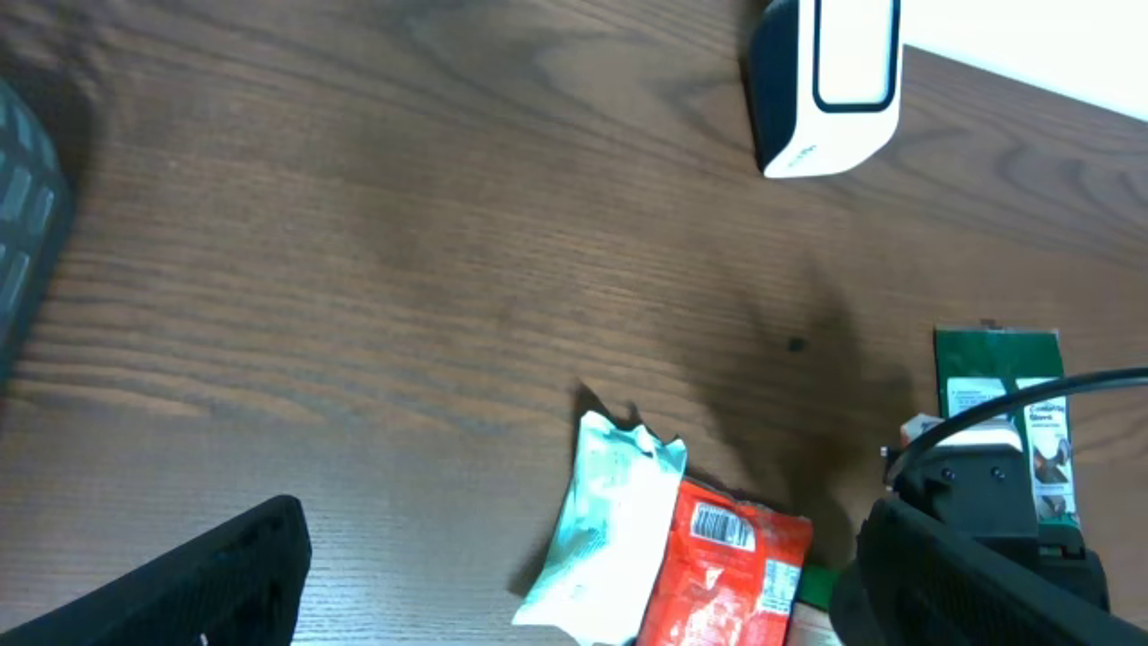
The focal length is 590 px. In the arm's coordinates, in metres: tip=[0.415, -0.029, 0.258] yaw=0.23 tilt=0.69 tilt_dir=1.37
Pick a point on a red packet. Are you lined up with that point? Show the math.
Red packet: pixel (739, 544)
Spot straight below the gripper: (428, 448)
Offset right in the image ≈ 0.190 m
Offset up in the image ≈ -0.059 m
Image right, in the arm's axes = (cos(yaw), sin(yaw)) = (cos(0.23), sin(0.23)) = (0.974, 0.228)
Image up, in the arm's axes = (-sin(yaw), cos(yaw)) = (-0.228, 0.974)
Move = offset right × image right + offset up × image up = 0.190 × (0.974, 0.228) + (-0.059) × (-0.228, 0.974) = (0.199, -0.014) m
Target = tip + move = (0.415, -0.029) + (0.199, -0.014) = (0.614, -0.043) m
Length of the move = √(0.199² + (-0.014)²) = 0.199 m
Lined up (within 0.02 m)? 0.199 ≥ 0.02, so no
